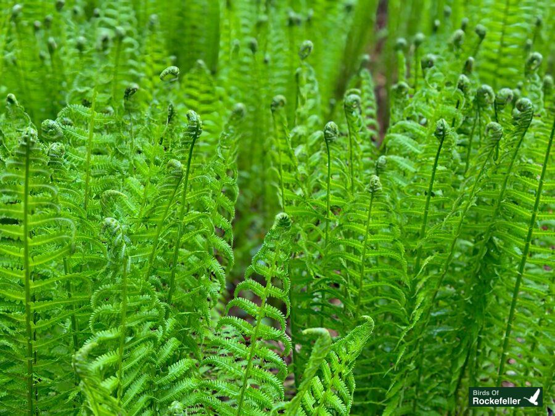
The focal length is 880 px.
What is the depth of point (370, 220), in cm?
134.8
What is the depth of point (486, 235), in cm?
141.2
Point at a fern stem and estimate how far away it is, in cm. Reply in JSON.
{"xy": [493, 222], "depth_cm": 139.3}
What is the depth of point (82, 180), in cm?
134.6
